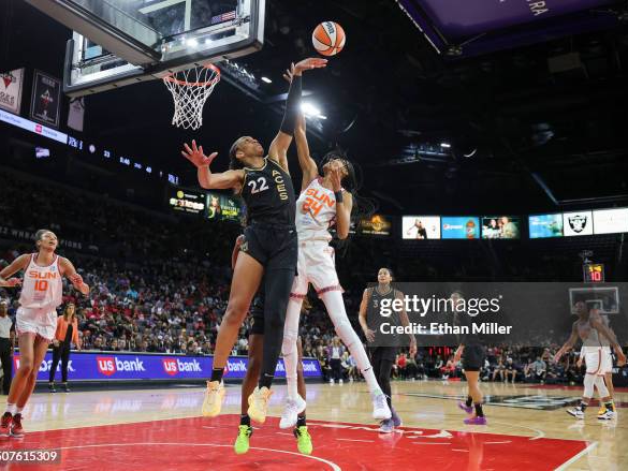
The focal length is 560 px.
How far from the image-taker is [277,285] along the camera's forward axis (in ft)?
13.4

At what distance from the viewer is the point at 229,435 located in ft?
19.0

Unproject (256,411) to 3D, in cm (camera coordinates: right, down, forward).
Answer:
(-40, 122, 388)

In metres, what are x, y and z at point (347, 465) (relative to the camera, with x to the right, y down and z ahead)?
(0.25, 1.70, 4.14)

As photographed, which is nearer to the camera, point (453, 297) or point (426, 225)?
point (453, 297)

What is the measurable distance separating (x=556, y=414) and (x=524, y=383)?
46.2 feet

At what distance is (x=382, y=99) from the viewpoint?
61.2 feet

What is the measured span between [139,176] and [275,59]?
16246mm

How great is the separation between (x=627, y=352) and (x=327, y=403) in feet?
59.2

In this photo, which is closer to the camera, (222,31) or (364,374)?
(364,374)

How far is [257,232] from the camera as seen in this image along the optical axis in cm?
423

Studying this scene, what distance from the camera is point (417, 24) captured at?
521cm

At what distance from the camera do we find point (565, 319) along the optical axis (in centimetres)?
2886

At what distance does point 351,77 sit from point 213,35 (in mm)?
10448

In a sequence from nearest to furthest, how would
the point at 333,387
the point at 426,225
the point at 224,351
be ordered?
1. the point at 224,351
2. the point at 333,387
3. the point at 426,225

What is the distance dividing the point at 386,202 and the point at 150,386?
2479cm

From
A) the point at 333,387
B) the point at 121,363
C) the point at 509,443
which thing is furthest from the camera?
the point at 333,387

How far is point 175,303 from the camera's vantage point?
22380 mm

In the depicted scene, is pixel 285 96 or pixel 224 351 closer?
pixel 224 351

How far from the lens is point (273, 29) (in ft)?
47.3

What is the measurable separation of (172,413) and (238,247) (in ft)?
15.7

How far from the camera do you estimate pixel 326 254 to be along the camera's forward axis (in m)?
4.91

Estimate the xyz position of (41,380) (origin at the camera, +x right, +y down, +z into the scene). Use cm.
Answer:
(-594, 316, 1213)
